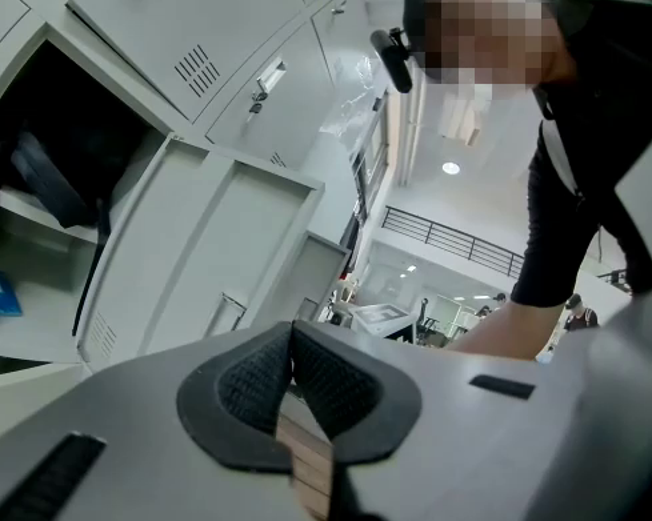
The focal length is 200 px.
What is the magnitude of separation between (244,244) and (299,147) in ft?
1.469

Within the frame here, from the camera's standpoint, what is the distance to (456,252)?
587.9 cm

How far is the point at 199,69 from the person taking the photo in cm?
18.7

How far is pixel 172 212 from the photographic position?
0.683 ft

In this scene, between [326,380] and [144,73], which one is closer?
[326,380]

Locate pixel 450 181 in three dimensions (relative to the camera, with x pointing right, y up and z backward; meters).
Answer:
(3.833, 2.232, -5.470)

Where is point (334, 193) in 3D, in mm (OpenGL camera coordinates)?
(35, 257, -754)

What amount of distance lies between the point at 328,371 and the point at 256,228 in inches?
6.68

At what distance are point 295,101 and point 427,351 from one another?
0.570 metres

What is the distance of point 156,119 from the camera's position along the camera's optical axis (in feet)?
0.596

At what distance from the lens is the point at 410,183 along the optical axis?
6.185 meters

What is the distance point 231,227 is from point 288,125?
1.276 feet

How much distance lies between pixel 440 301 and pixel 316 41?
6902 millimetres

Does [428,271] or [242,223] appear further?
[428,271]

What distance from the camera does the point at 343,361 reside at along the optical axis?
0.079m

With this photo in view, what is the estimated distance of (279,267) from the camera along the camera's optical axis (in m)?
0.195

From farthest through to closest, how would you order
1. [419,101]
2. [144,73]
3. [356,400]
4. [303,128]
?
[419,101], [303,128], [144,73], [356,400]

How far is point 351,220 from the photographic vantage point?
2302 mm

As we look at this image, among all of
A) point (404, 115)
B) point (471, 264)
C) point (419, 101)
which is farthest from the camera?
point (471, 264)

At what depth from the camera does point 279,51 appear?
0.291m

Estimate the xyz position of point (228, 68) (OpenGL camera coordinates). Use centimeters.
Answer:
(-15.9, 33.4, -22.7)

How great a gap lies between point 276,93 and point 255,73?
80mm
